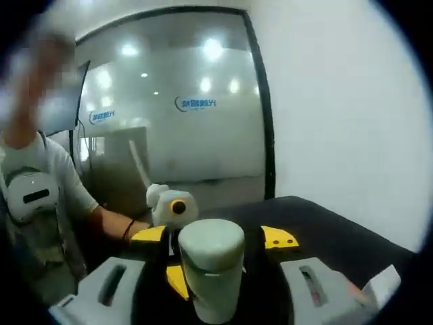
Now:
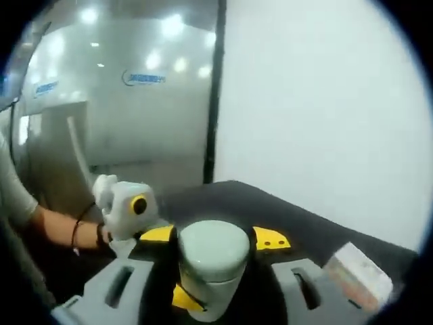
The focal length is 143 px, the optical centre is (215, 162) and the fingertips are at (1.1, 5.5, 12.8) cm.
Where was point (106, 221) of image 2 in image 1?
[153, 220]
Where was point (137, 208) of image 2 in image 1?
[176, 209]
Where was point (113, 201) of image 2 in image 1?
[157, 203]
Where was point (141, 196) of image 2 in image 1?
[179, 200]
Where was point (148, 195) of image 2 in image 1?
[188, 200]
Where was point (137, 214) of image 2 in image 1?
[176, 214]
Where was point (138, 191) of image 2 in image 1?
[177, 196]
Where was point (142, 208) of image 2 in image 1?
[181, 209]
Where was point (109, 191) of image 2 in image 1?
[156, 196]
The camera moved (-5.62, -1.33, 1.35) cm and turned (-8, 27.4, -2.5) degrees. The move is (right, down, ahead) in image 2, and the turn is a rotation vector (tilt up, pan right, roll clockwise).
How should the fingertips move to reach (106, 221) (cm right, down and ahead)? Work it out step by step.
In image 1: (153, 220)
Lens distortion: too large to triangulate
Depth by eye ~ 13.4 cm
Right of the camera ~ -14.1 cm
Down from the camera ~ 7.8 cm
Offset = (right, down, depth) - fingertips = (-14.1, 7.8, 13.4) - (1.1, 5.5, 12.8) = (-15.2, 2.3, 0.6) cm
Between the fingers? no
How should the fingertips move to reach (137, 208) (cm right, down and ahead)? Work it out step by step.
In image 1: (176, 209)
Lens distortion: too large to triangulate
Depth by eye ~ 14.4 cm
Right of the camera ~ -9.2 cm
Down from the camera ~ 5.5 cm
Offset = (right, down, depth) - fingertips = (-9.2, 5.5, 14.4) - (1.1, 5.5, 12.8) = (-10.3, 0.0, 1.6) cm
Between the fingers? no
